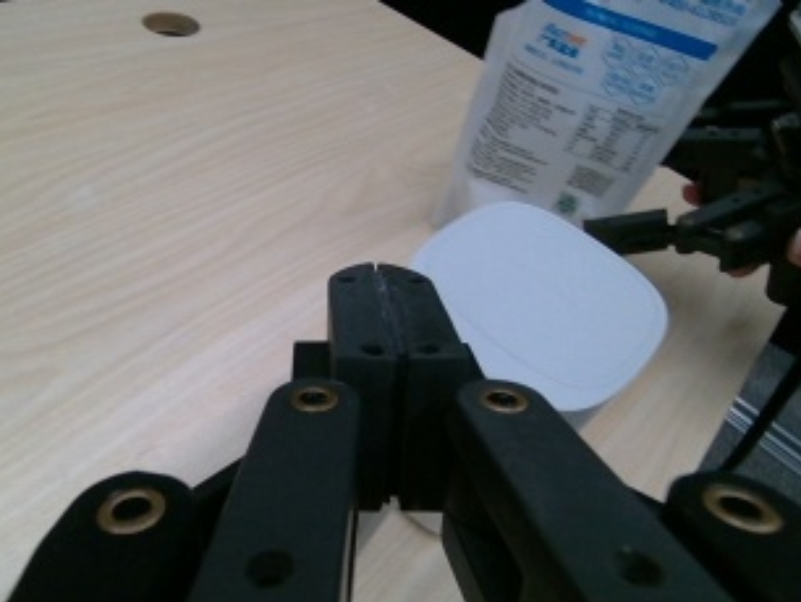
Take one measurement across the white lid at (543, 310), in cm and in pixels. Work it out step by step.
True size ≈ 7.3 cm
Edges: (436, 236), (634, 373)
Size in the image = √((634 - 436)² + (373 - 236)²) = 241 px
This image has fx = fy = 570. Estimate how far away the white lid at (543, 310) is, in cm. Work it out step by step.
Depth = focal length · true size / size in the image = 570 · 7.3 / 241 = 17.3 cm
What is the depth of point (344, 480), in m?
0.06
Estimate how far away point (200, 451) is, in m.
0.25
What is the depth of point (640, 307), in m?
0.18
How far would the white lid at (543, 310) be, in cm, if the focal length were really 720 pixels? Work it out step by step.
Depth = focal length · true size / size in the image = 720 · 7.3 / 241 = 21.8 cm
